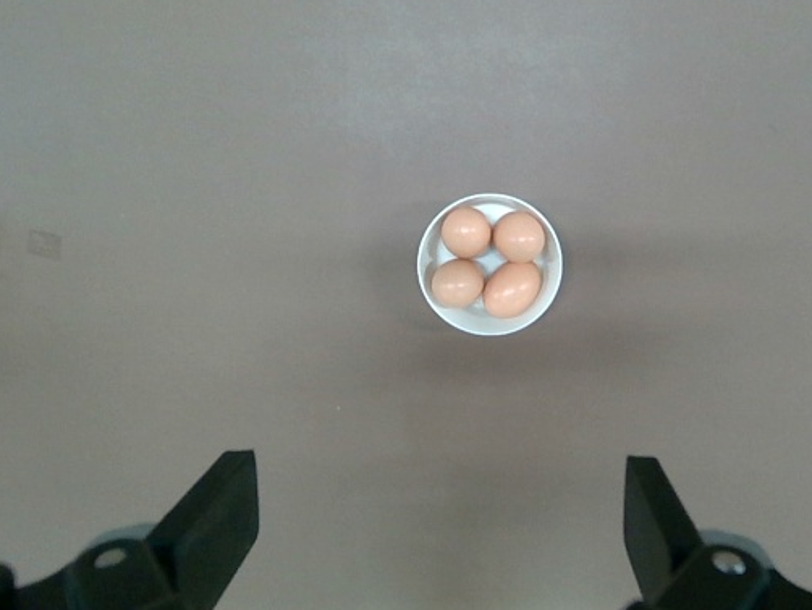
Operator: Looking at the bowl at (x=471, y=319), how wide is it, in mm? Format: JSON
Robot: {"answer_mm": 120}
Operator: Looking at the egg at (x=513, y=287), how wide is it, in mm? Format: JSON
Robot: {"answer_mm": 45}
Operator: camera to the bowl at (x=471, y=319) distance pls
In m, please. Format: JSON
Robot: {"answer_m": 0.525}
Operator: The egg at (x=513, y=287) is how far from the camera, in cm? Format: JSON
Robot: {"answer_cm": 50.3}
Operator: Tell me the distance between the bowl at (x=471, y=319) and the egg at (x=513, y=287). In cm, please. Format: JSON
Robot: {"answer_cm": 5.0}
